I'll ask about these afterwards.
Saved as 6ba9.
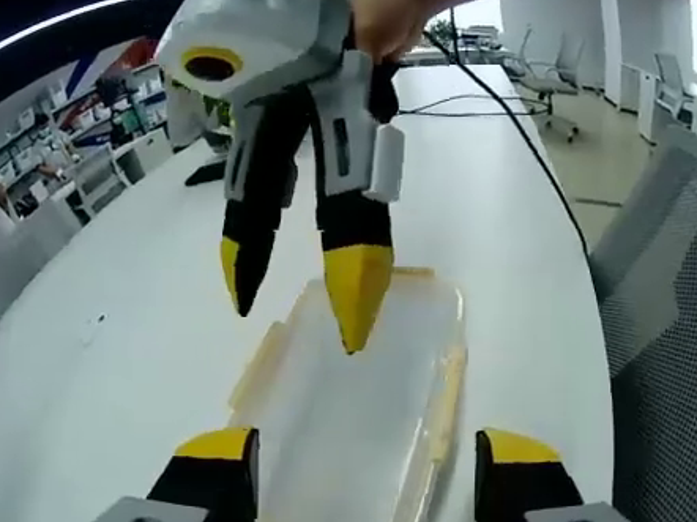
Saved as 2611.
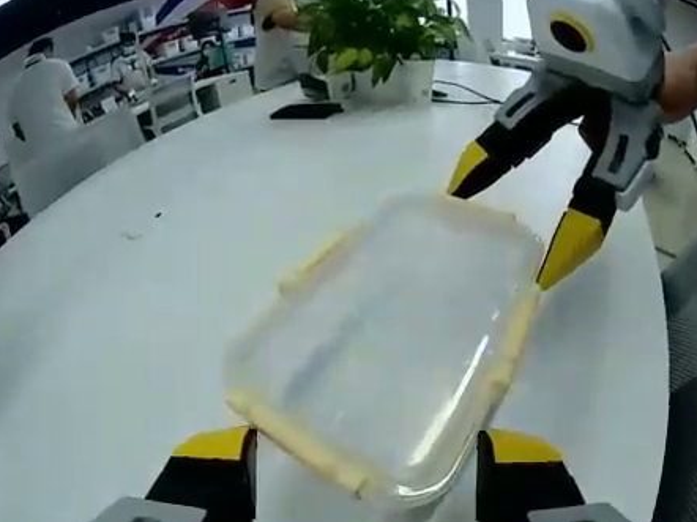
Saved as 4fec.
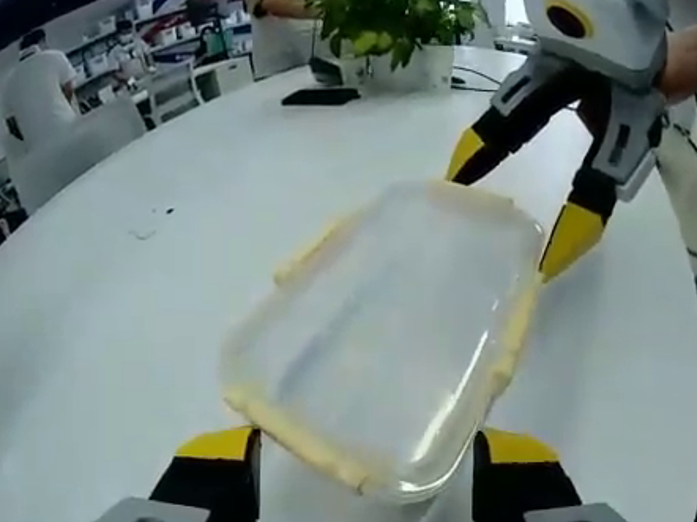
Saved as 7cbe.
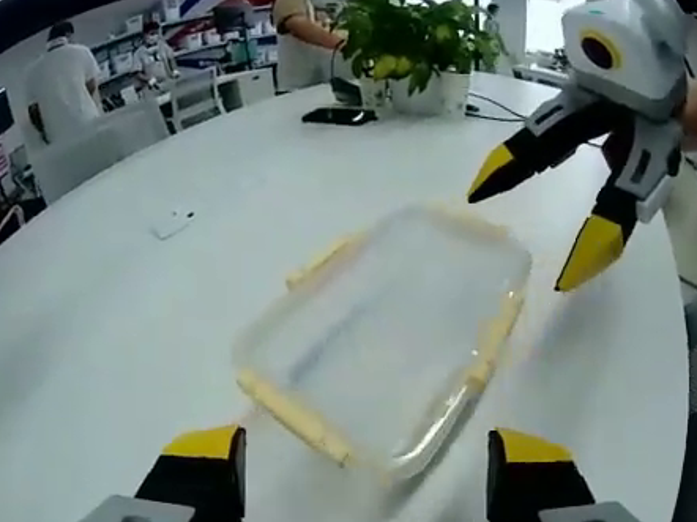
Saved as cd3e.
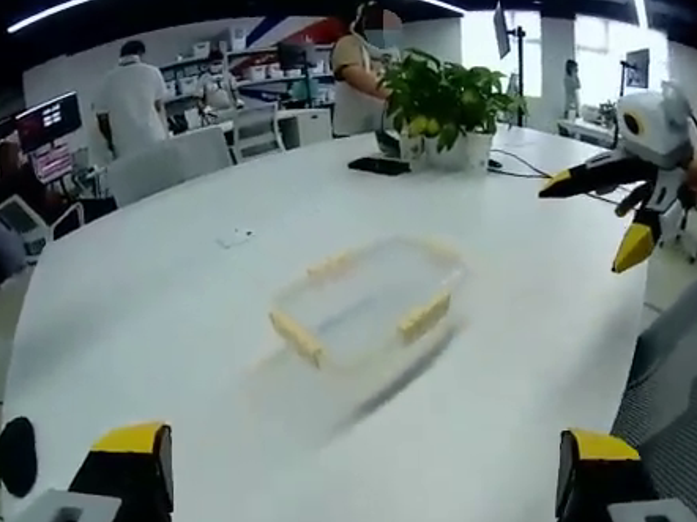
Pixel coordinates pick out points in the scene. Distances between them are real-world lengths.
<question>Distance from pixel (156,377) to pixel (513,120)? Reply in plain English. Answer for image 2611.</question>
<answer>The segment joining pixel (513,120) and pixel (156,377) has a length of 31 cm.</answer>
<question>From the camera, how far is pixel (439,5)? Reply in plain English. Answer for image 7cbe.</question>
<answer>In camera coordinates, pixel (439,5) has a depth of 54 cm.</answer>
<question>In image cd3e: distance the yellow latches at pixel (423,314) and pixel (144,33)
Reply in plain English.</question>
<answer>Taking depth into account, the yellow latches at pixel (423,314) and pixel (144,33) are 662 cm apart.</answer>
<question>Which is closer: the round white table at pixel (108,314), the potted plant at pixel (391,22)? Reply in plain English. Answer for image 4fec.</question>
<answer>Comparing how far the round white table at pixel (108,314) and the potted plant at pixel (391,22) are from the camera, the nearer is the round white table.</answer>
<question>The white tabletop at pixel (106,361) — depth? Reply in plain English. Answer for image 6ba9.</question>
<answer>The estimated depth of the white tabletop at pixel (106,361) from the camera is 31 cm.</answer>
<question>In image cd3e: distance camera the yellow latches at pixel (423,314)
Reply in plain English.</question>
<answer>The yellow latches at pixel (423,314) have a depth from the camera of 26 cm.</answer>
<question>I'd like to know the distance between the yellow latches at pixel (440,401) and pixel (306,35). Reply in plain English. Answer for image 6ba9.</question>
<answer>The distance separating the yellow latches at pixel (440,401) and pixel (306,35) is roughly 23 cm.</answer>
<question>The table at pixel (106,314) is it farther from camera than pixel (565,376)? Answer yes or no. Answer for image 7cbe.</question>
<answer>Yes</answer>
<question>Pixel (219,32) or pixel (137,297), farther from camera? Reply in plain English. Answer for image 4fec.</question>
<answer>Of pixel (219,32) and pixel (137,297), the one farther from the camera is pixel (219,32).</answer>
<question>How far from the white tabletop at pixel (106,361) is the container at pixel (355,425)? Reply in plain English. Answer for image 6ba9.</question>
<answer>Straight-line distance, the container at pixel (355,425) to the white tabletop at pixel (106,361): 31 cm.</answer>
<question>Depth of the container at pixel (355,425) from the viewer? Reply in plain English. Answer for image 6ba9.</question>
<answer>The container at pixel (355,425) lies at roughly 21 cm from the camera.</answer>
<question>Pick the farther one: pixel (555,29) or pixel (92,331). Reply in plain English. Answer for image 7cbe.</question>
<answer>In terms of distance to the camera, between pixel (555,29) and pixel (92,331) the larger belongs to pixel (555,29).</answer>
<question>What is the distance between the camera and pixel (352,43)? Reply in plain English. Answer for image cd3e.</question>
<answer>Pixel (352,43) is at a depth of 152 cm.</answer>
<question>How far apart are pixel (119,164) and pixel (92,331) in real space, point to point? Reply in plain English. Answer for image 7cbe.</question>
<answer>Pixel (119,164) and pixel (92,331) are 69 cm apart.</answer>
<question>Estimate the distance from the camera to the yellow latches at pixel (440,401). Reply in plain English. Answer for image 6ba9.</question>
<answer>The depth at the yellow latches at pixel (440,401) is 21 cm.</answer>
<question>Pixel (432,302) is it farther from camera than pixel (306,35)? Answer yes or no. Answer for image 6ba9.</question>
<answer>Yes</answer>
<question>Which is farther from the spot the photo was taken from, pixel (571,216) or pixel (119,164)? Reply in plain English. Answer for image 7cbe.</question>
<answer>Of pixel (571,216) and pixel (119,164), the one farther from the camera is pixel (119,164).</answer>
